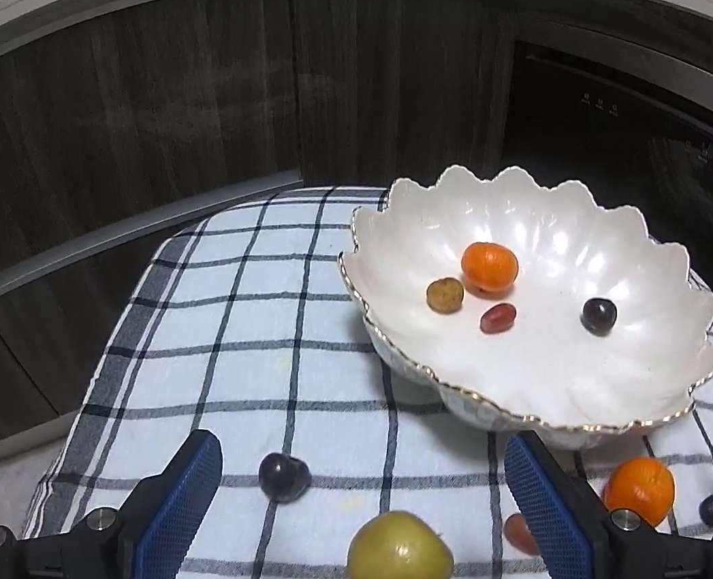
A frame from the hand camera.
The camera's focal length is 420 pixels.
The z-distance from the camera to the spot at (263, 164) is 0.628 meters.
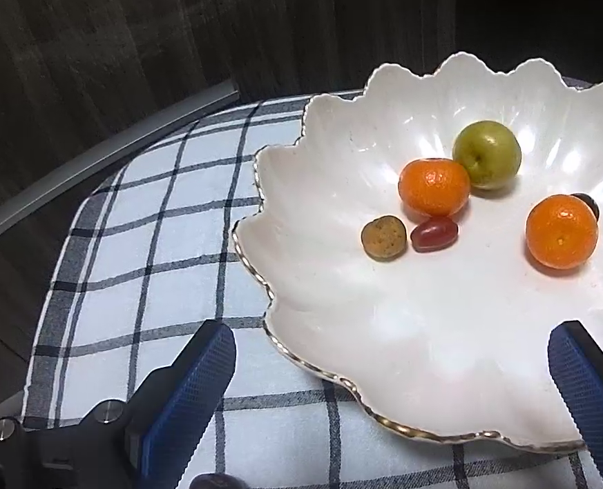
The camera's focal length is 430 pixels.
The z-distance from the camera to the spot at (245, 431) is 0.215 meters.
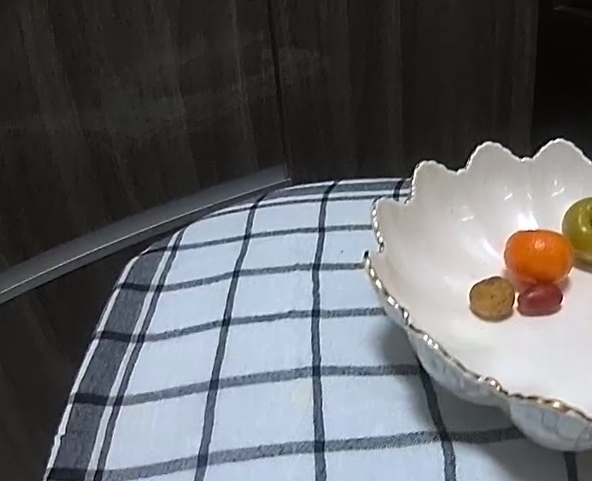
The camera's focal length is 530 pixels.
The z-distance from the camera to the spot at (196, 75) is 0.590 meters.
